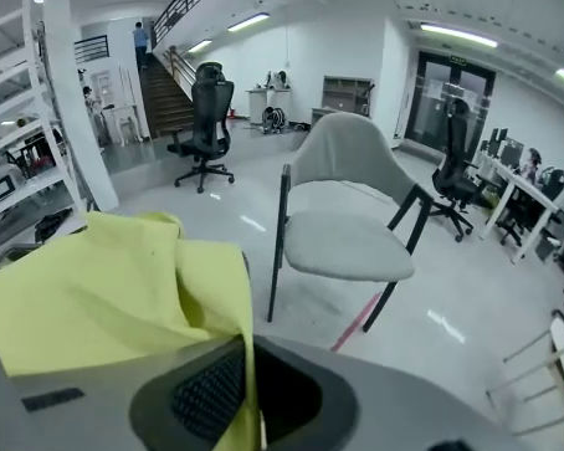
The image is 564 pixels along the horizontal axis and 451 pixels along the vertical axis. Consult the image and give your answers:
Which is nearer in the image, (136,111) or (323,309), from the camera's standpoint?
(323,309)

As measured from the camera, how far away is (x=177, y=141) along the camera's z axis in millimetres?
1531

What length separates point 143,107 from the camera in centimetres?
258.2

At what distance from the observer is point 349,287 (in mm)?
1007

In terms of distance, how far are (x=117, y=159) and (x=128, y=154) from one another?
0.206m

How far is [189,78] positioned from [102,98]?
2228mm

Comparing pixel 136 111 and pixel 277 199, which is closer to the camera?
pixel 277 199

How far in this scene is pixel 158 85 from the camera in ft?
11.832

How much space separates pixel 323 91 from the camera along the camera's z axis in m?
3.082

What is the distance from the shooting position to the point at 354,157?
0.751m

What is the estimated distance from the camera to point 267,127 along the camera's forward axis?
119.86 inches

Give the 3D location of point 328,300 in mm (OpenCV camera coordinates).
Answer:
(250, 381, 928)

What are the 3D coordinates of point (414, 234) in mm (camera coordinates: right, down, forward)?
(460, 21, 602)

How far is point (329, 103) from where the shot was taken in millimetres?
3104

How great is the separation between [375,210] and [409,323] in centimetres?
114.2

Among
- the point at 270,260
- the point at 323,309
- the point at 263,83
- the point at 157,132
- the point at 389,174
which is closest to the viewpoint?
the point at 389,174

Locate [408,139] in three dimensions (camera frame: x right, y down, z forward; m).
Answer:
(3.479, -2.373, 4.647)

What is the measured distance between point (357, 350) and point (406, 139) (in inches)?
228.55

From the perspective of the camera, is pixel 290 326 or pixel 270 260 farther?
pixel 270 260

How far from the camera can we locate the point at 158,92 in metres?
3.500

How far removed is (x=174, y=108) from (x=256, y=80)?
1997 millimetres

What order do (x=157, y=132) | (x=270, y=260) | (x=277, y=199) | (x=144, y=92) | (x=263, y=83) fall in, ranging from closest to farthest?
(x=270, y=260), (x=277, y=199), (x=144, y=92), (x=157, y=132), (x=263, y=83)

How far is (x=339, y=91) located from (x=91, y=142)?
3.542m
